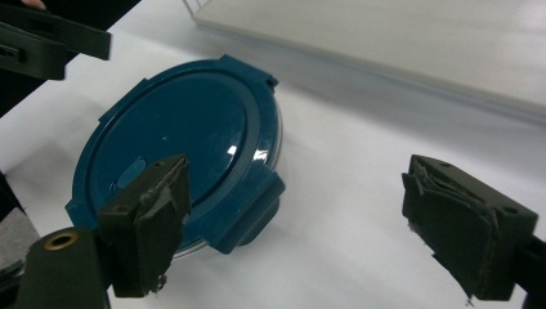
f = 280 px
**Question:** State how much farther from the camera pixel (65, 222) is than pixel (276, 286). (in meters)
**Answer:** 0.079 m

**Question:** Of pixel (169, 240) and pixel (372, 236), which has the smaller depth?
**Answer:** pixel (169, 240)

**Question:** From this vantage point, how far off is pixel (390, 281)? (in meters)
**Answer:** 0.166 m

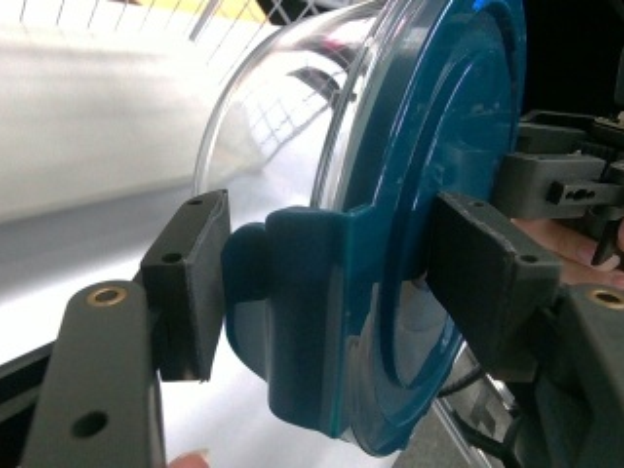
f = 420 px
**Question:** State how much farther from the camera pixel (531, 158) is than pixel (135, 334). (in meters)
**Answer:** 0.091 m

**Question:** Of pixel (498, 147) and pixel (168, 170), which has the smaller depth?
**Answer:** pixel (498, 147)

**Question:** From this vantage point, how far off is pixel (184, 254)? (in meters)
**Answer:** 0.079 m

